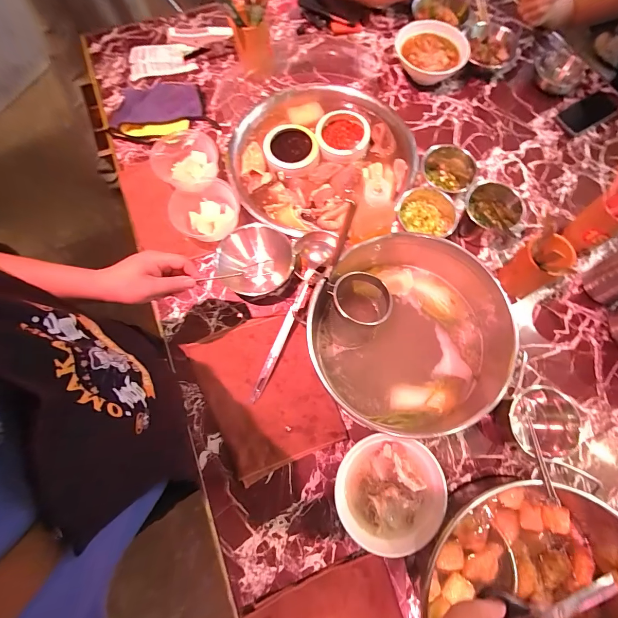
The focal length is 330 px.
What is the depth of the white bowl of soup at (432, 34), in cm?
83.3
